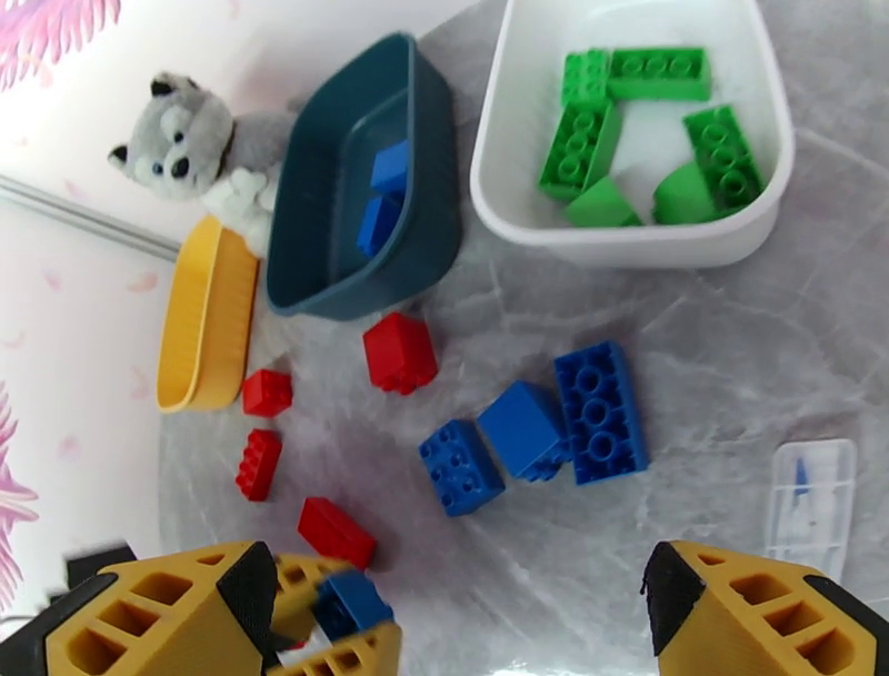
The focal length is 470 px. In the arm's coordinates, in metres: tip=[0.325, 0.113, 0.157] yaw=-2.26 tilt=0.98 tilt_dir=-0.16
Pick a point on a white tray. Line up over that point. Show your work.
White tray: pixel (812, 473)
Where the gripper would land: (646, 518)
Error right in the image ≈ 0.084 m
Error up in the image ≈ 0.011 m
Image right, in the arm's axes = (cos(yaw), sin(yaw)) = (cos(-2.26), sin(-2.26)) = (-0.636, -0.772)
Image up, in the arm's axes = (-sin(yaw), cos(yaw)) = (0.772, -0.636)
Move = error right × image right + error up × image up = 0.084 × (-0.636, -0.772) + 0.011 × (0.772, -0.636) = (-0.045, -0.072) m
Target = tip + move = (0.325, 0.113) + (-0.045, -0.072) = (0.280, 0.041) m
Length of the move = √((-0.045)² + (-0.072)²) = 0.085 m
Already lined up (within 0.02 m)? 0.085 ≥ 0.02, so no
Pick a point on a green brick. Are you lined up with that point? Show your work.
Green brick: pixel (671, 73)
Where the gripper would land: (646, 518)
Error right in the image ≈ 0.065 m
Error up in the image ≈ 0.237 m
Image right, in the arm's axes = (cos(yaw), sin(yaw)) = (cos(-2.26), sin(-2.26)) = (-0.636, -0.772)
Image up, in the arm's axes = (-sin(yaw), cos(yaw)) = (0.772, -0.636)
Move = error right × image right + error up × image up = 0.065 × (-0.636, -0.772) + 0.237 × (0.772, -0.636) = (0.142, -0.201) m
Target = tip + move = (0.325, 0.113) + (0.142, -0.201) = (0.467, -0.088) m
Length of the move = √(0.142² + (-0.201)²) = 0.246 m
Lined up (within 0.02 m)? 0.246 ≥ 0.02, so no
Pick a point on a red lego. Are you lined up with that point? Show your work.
Red lego: pixel (399, 350)
Where the gripper would land: (646, 518)
Error right in the image ≈ -0.133 m
Error up in the image ≈ 0.103 m
Image right, in the arm's axes = (cos(yaw), sin(yaw)) = (cos(-2.26), sin(-2.26)) = (-0.636, -0.772)
Image up, in the arm's axes = (-sin(yaw), cos(yaw)) = (0.772, -0.636)
Move = error right × image right + error up × image up = -0.133 × (-0.636, -0.772) + 0.103 × (0.772, -0.636) = (0.164, 0.037) m
Target = tip + move = (0.325, 0.113) + (0.164, 0.037) = (0.489, 0.150) m
Length of the move = √(0.164² + 0.037²) = 0.168 m
Lined up (within 0.02 m)? 0.168 ≥ 0.02, so no
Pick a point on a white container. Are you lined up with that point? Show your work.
White container: pixel (541, 29)
Where the gripper would land: (646, 518)
Error right in the image ≈ -0.005 m
Error up in the image ≈ 0.311 m
Image right, in the arm's axes = (cos(yaw), sin(yaw)) = (cos(-2.26), sin(-2.26)) = (-0.636, -0.772)
Image up, in the arm's axes = (-sin(yaw), cos(yaw)) = (0.772, -0.636)
Move = error right × image right + error up × image up = -0.005 × (-0.636, -0.772) + 0.311 × (0.772, -0.636) = (0.243, -0.194) m
Target = tip + move = (0.325, 0.113) + (0.243, -0.194) = (0.568, -0.081) m
Length of the move = √(0.243² + (-0.194)²) = 0.311 m
Lined up (within 0.02 m)? 0.311 ≥ 0.02, so no
